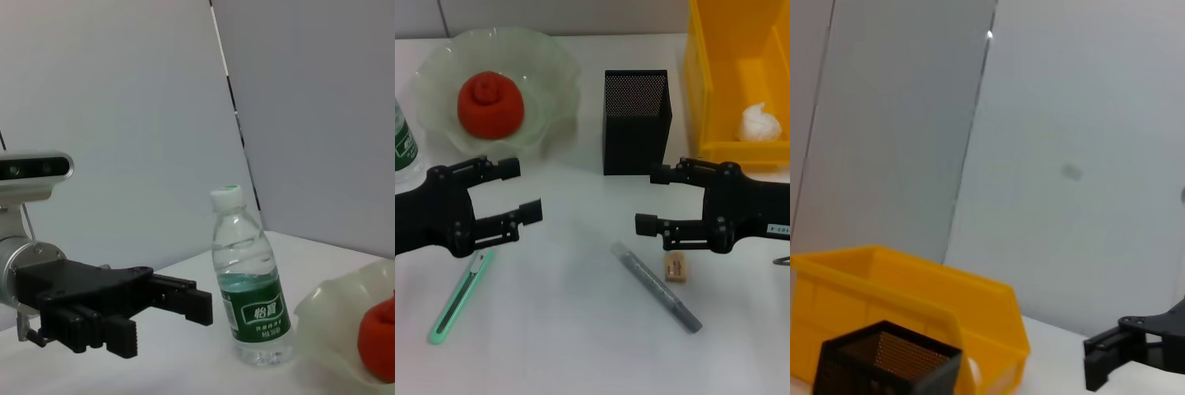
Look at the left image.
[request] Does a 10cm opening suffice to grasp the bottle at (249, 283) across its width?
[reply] yes
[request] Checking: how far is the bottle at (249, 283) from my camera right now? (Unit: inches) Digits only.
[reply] 18.7
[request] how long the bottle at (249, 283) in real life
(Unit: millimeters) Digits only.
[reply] 181
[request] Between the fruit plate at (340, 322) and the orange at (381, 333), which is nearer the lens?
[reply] orange
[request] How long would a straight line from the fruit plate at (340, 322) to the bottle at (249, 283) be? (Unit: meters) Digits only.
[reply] 0.096
